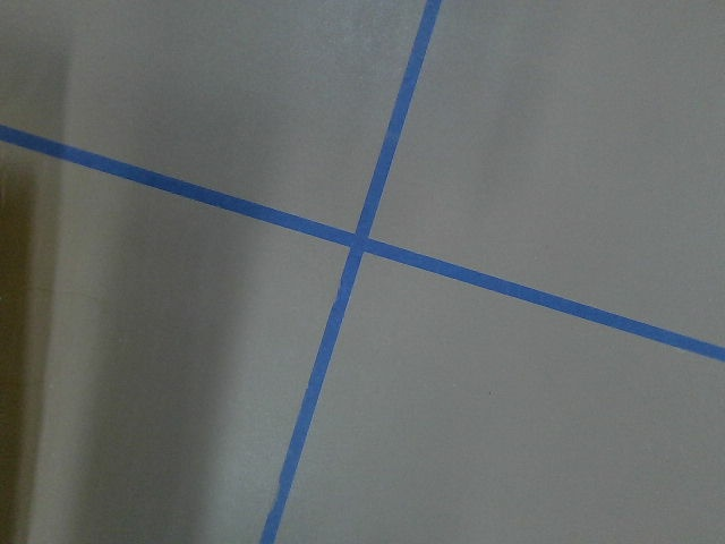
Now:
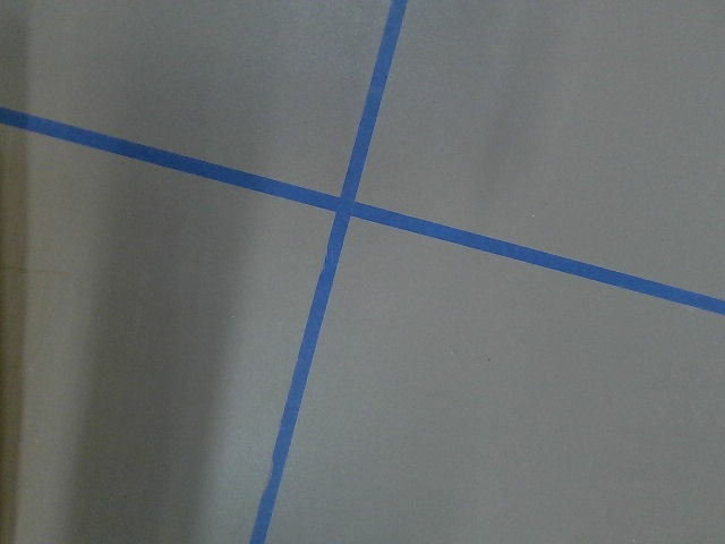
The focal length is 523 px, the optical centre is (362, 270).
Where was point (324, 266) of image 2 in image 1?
[336, 298]
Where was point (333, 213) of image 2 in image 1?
[348, 248]
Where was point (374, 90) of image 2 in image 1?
[390, 134]
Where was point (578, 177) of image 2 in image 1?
[579, 223]
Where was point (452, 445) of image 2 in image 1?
[451, 474]
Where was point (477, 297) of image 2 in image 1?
[480, 333]
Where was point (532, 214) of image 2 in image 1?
[535, 256]
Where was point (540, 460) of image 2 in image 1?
[536, 492]
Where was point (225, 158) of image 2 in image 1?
[248, 192]
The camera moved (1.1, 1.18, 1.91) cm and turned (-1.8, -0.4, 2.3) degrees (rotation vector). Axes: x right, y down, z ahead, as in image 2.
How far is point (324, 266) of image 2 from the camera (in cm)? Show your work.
Match in image 1: (336, 298)
Lens distortion: small
Without the rotation = (336, 298) rotated by (1.8, 0.4, -2.3) degrees = (341, 282)
Shift in x = 341 − 324 = 17 px
Pixels from centre = 341 − 362 = -21 px
Depth = (focal length × move right − pixels from centre × move ahead) / shift = (523 × 1.1 − (-21) × 1.91) / 17 = (575.3 − (-40.11)) / 17 = 615.41 / 17 = 36.2 cm
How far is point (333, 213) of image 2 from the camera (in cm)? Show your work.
Match in image 1: (348, 248)
Lens distortion: small
Without the rotation = (348, 248) rotated by (1.8, 0.4, -2.3) degrees = (350, 232)
Shift in y = 232 − 213 = 19 px
Pixels from centre = 232 − 270 = -38 px
Depth = (focal length × move down − pixels from centre × move ahead) / shift = (523 × 1.18 − (-38) × 1.91) / 19 = (617.14 − (-72.58)) / 19 = 689.72 / 19 = 36.3 cm
